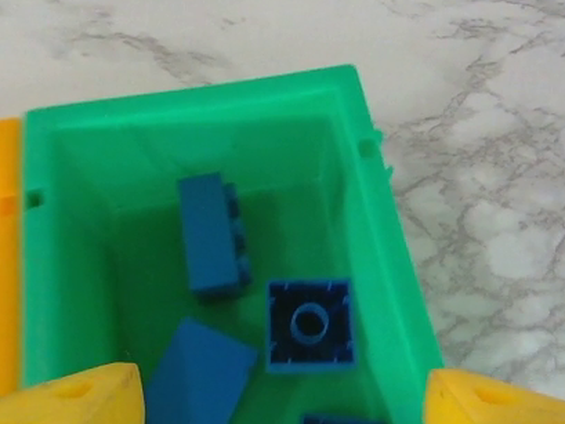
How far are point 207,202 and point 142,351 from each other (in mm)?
70

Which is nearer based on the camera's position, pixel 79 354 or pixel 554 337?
pixel 79 354

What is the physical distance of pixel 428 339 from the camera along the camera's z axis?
0.534 feet

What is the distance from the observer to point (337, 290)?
0.660 ft

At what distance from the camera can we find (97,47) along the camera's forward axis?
0.295 metres

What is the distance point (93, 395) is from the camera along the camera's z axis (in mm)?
79

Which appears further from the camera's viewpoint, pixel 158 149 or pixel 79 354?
pixel 158 149

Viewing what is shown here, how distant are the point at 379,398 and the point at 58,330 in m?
0.115

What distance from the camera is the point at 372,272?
0.181 meters

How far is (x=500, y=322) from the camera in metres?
0.241

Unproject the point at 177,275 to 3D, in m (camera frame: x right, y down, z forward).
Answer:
(-0.047, 0.028, 0.246)

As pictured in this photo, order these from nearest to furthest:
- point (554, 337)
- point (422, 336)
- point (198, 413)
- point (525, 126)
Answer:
point (422, 336) < point (198, 413) < point (554, 337) < point (525, 126)

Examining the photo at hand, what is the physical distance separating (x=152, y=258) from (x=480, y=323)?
0.148m

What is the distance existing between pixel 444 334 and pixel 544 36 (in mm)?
178

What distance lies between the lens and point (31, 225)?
0.570 ft

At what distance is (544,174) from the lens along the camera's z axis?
26.6 cm

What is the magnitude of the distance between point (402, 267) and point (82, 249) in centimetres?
11.5

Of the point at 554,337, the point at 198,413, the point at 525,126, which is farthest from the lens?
the point at 525,126

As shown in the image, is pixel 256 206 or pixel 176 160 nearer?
pixel 176 160

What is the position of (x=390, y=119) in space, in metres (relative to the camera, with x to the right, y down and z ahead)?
(0.055, -0.048, 0.277)

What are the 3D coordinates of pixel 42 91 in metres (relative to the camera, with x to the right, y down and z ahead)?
(-0.128, -0.064, 0.285)

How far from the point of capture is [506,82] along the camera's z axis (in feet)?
0.936

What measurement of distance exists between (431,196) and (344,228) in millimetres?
69
